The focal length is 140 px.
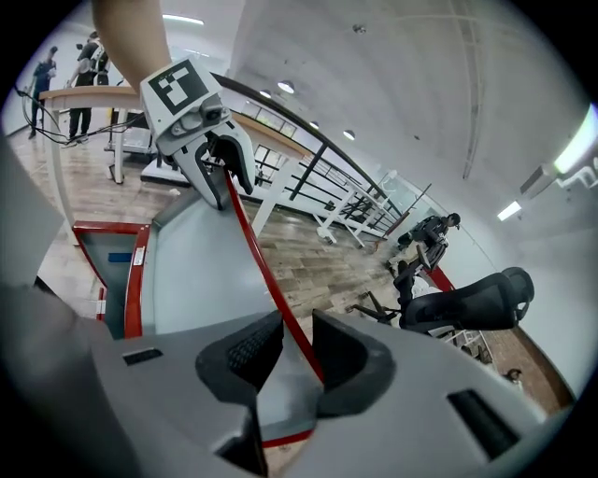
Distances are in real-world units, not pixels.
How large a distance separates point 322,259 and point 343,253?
514mm

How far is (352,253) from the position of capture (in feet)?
6.67

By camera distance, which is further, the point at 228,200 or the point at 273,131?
the point at 273,131

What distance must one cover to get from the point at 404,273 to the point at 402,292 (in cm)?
13.8

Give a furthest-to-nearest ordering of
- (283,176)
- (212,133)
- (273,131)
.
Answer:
(283,176) → (273,131) → (212,133)

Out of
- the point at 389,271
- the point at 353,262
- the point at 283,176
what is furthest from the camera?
the point at 389,271

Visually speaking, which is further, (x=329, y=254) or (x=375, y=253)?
(x=375, y=253)

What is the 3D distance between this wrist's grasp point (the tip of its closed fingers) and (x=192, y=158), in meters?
0.19

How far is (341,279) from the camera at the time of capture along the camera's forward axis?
1.38 metres

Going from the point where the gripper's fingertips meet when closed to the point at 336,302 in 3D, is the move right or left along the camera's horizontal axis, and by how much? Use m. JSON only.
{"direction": "right", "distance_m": 0.326}

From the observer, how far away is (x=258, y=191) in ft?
5.45

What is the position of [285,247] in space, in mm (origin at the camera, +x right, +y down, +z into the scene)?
(-121, 69, 1270)

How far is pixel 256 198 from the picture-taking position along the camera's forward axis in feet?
5.10

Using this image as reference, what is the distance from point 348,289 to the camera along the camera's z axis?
4.327 feet

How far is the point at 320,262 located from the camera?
1.39 m

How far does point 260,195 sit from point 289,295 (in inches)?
48.40

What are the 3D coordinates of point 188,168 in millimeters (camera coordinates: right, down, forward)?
(-131, -85, 131)

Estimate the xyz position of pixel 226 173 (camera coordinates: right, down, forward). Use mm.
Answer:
(-117, -109, 201)

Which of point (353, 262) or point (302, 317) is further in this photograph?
point (353, 262)

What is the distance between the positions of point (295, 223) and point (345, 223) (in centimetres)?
137.6

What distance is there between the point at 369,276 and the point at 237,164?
6.572ft

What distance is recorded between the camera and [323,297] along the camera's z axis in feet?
3.50

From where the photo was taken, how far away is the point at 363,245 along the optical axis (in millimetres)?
2442

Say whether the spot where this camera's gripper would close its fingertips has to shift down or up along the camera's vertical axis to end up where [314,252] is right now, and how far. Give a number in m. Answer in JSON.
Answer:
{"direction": "down", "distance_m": 0.077}

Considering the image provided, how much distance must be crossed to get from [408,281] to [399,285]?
0.07 m

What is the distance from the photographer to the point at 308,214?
86.20 inches

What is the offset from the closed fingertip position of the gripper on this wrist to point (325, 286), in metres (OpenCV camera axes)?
(0.240, 0.346, 1.074)
